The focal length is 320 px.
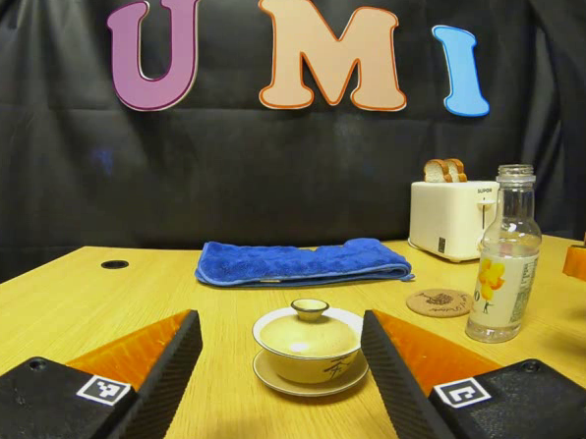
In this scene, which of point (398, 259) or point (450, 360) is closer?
point (450, 360)

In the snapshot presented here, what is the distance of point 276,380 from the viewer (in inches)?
7.86

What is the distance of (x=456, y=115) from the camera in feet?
2.151

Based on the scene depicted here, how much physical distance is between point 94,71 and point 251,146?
1.346 feet

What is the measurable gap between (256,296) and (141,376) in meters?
0.321

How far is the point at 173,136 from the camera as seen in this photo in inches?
22.92

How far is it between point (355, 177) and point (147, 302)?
48.7 cm

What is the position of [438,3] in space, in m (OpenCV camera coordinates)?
(0.407, -0.642, 0.590)

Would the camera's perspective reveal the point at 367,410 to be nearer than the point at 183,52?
Yes

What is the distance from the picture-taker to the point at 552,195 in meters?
0.768

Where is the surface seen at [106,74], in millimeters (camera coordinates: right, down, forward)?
(-407, -346, 527)

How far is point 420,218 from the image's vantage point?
0.626 metres

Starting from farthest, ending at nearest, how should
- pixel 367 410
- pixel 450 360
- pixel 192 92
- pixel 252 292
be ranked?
1. pixel 192 92
2. pixel 252 292
3. pixel 367 410
4. pixel 450 360

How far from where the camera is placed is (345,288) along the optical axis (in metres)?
0.428

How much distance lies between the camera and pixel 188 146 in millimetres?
591

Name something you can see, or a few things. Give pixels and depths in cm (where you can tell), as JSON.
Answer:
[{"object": "coaster", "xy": [439, 302], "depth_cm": 34.4}, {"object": "bottle", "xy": [504, 258], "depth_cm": 22.4}, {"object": "teacup", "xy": [310, 347], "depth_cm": 18.7}, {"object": "table", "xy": [0, 312]}]

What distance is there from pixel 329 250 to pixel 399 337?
1.352ft

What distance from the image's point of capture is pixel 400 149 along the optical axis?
65.4cm
